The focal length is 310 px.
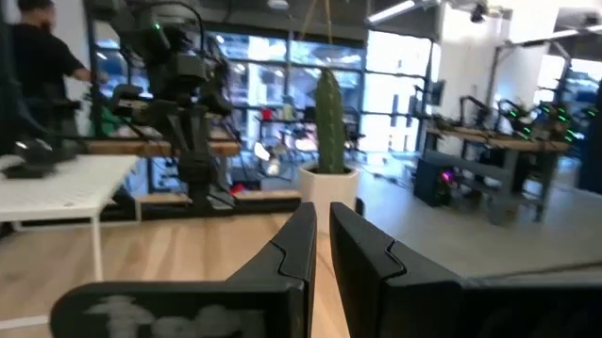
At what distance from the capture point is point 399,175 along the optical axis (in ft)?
14.91

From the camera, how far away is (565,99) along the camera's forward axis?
353.9 cm

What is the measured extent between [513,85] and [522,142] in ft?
4.02

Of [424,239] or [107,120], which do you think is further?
[424,239]

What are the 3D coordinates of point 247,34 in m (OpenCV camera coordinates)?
(-0.758, -1.913, 4.326)

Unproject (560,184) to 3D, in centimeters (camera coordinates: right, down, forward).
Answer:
(380.5, 22.1, 448.8)

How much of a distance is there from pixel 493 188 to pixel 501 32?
2265 millimetres

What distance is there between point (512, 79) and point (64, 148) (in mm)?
4511

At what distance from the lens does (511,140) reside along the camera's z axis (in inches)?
116.69

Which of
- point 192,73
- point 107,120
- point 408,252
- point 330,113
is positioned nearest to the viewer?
point 408,252

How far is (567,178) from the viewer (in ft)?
14.38

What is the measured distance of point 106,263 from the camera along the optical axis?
1.716 feet

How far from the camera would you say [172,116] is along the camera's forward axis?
1.535ft

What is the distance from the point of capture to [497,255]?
8.066ft

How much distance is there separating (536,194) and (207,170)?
376.8cm

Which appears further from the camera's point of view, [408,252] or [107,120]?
[107,120]

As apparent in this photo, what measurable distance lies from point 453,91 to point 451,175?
5.023 feet

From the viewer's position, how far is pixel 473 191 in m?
3.76

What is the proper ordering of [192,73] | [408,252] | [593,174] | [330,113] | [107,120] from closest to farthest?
[408,252]
[192,73]
[330,113]
[107,120]
[593,174]

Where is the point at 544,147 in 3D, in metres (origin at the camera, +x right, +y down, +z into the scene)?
(2.371, -0.211, 2.977)

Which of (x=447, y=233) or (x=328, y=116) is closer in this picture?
(x=328, y=116)

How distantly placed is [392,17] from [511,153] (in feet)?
9.46

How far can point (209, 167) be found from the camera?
0.70 metres
